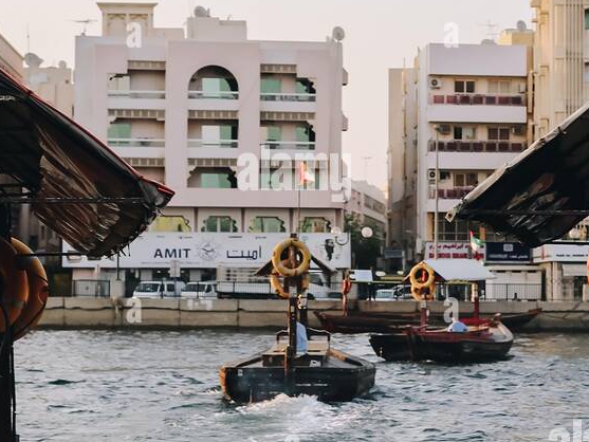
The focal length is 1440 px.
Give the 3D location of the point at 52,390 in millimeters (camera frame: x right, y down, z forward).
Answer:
(-6810, 4773, 40615)

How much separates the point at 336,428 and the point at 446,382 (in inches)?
491

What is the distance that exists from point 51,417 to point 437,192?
47.4 meters

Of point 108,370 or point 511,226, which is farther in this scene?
point 108,370

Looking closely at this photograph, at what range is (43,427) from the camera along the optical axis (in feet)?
106

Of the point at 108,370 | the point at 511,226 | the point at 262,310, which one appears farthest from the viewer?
the point at 262,310

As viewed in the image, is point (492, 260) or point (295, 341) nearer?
point (295, 341)

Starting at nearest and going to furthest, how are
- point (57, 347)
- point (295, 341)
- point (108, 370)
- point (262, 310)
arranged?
point (295, 341)
point (108, 370)
point (57, 347)
point (262, 310)

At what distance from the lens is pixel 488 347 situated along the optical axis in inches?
1946

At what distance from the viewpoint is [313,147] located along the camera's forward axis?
77194 millimetres

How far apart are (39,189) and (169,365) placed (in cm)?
3696

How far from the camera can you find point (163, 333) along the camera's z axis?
6587cm

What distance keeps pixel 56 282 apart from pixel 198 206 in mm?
8677

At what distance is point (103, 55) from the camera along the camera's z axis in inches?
3037

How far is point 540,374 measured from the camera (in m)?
46.3

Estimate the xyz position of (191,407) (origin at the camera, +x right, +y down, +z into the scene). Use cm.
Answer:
(-255, 464, 3593)

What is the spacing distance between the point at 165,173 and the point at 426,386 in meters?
37.8

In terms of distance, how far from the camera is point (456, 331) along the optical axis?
162ft

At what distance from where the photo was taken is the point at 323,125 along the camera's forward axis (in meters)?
77.0

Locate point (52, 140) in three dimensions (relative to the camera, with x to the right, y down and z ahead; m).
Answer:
(-1.67, -0.56, 9.98)

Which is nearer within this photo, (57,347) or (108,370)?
(108,370)

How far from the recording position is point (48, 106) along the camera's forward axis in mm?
9860

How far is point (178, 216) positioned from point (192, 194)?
1576 millimetres
